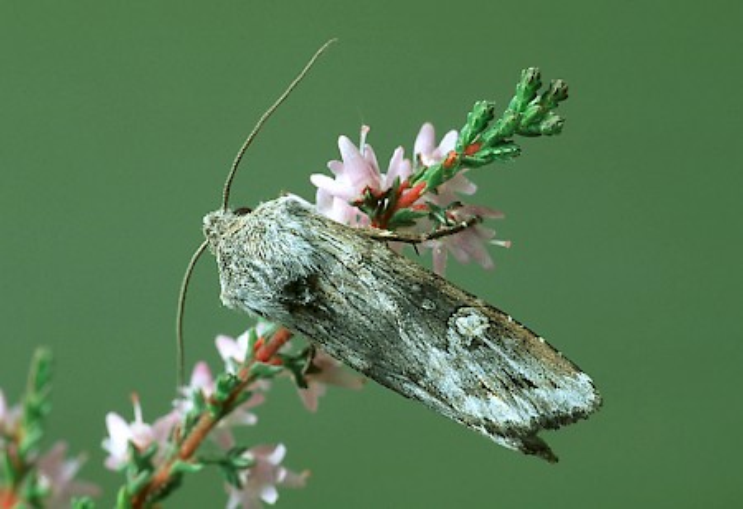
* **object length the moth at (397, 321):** 1.0 in
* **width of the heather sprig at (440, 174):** 0.3 in
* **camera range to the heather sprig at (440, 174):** 3.2 in
